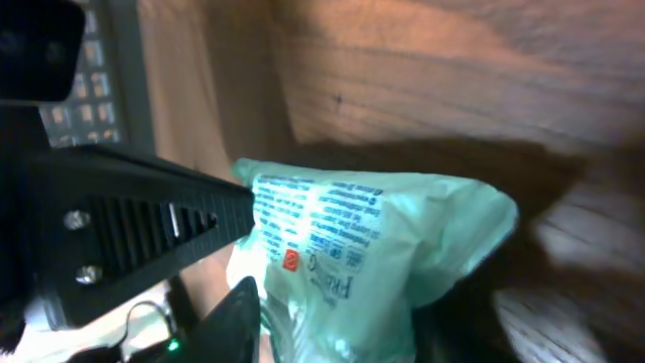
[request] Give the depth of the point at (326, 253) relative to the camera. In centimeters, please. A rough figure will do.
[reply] around 9 cm
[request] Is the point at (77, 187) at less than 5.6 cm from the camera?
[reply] no
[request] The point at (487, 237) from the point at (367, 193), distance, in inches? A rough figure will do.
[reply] around 1 in
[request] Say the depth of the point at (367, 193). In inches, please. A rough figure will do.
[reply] around 3 in
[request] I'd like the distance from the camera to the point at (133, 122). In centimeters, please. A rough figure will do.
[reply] around 43 cm
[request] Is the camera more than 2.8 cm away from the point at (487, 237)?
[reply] yes
